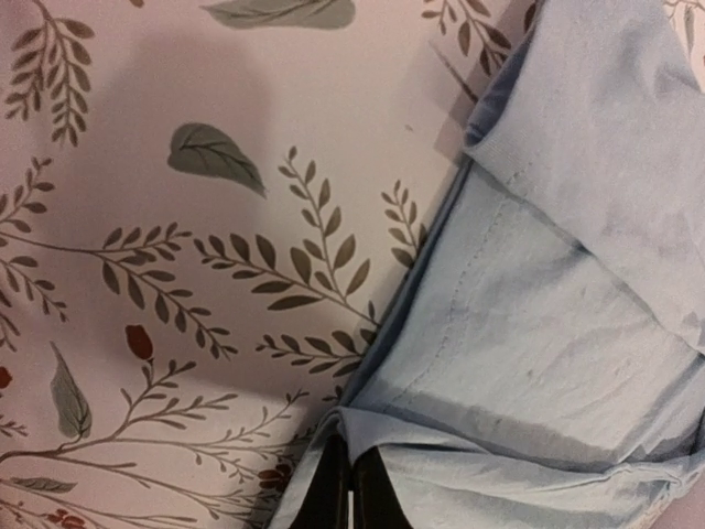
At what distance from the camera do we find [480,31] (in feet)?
0.27

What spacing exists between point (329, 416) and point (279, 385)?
19 mm

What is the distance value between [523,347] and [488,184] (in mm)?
57

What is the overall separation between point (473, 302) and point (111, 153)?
0.10m

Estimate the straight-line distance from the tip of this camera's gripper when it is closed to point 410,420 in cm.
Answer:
2.5

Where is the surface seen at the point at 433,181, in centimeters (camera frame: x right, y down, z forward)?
(2.1, -1.9, 9.0)

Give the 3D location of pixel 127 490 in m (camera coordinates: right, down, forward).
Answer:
(-0.074, 0.077, 0.093)

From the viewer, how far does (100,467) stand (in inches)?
3.48

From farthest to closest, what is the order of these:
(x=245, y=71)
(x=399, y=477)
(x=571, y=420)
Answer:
(x=571, y=420), (x=399, y=477), (x=245, y=71)

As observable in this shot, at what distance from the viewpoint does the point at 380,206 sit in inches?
3.49

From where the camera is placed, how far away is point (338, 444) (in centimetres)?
8.5

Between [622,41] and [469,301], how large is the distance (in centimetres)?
9.8

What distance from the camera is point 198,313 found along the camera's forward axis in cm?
8.4

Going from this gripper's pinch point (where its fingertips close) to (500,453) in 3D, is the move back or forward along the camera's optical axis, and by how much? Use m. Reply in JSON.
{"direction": "forward", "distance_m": 0.037}

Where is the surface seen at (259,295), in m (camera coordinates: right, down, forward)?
(-0.021, 0.009, 0.087)

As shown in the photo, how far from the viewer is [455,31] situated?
80 mm

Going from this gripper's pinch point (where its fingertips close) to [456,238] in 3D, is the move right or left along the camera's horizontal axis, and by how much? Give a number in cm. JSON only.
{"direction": "right", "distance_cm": 2.7}

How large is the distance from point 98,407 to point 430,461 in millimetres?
107

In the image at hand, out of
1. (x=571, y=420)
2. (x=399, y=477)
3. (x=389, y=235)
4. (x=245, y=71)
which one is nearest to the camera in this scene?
(x=245, y=71)

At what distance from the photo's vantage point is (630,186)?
0.10 metres

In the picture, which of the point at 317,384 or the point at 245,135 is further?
the point at 317,384

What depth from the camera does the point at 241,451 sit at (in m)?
0.10

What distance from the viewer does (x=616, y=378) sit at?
0.14m

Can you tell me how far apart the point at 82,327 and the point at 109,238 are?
0.03 meters

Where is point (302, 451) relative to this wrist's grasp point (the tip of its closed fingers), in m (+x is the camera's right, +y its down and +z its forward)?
(-0.015, 0.008, 0.012)

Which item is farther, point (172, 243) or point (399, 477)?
point (399, 477)

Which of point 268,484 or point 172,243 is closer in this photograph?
point 172,243
